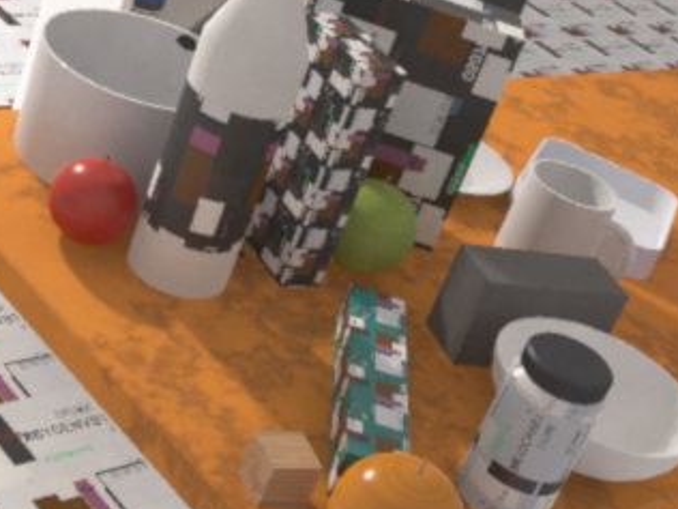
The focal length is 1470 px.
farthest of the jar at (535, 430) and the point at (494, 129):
point at (494, 129)
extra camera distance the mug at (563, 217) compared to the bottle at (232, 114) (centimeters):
26.3
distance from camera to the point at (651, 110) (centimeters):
175.6
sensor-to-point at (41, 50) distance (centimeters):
109.9
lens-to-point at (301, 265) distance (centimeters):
110.4
